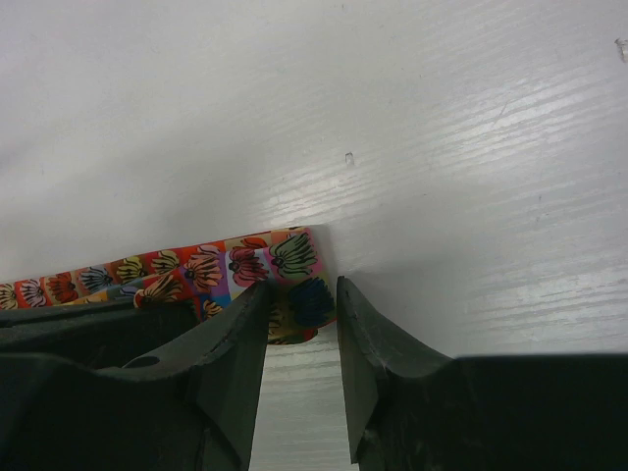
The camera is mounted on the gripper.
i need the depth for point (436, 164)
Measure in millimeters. 138 mm
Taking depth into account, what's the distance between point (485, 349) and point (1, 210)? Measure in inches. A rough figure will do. 10 in
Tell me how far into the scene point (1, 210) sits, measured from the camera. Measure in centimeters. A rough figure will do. 21 cm
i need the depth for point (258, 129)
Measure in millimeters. 158 mm
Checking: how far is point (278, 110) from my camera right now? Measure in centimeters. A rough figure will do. 15 cm
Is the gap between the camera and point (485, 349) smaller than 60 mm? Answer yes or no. no
